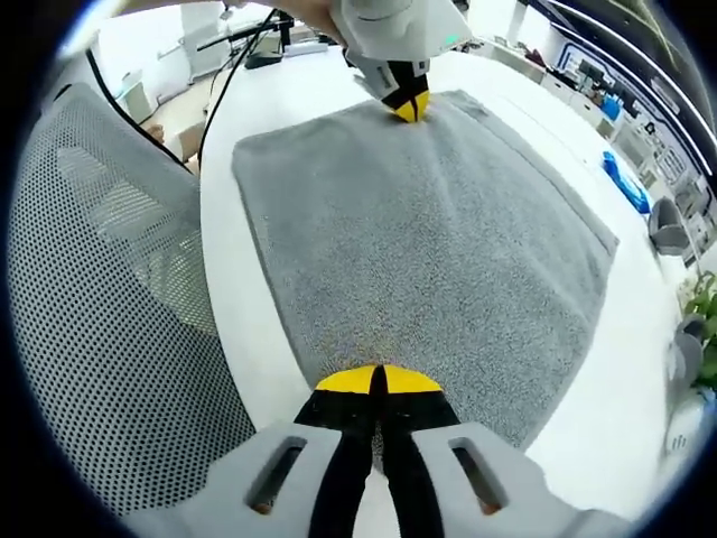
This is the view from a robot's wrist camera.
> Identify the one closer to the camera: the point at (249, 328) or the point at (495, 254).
the point at (249, 328)
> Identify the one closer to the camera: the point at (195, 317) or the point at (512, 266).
the point at (195, 317)
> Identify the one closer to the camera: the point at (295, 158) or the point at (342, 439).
the point at (342, 439)
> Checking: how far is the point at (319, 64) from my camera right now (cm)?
36.2 cm
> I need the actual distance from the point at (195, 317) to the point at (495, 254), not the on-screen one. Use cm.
21.9 cm
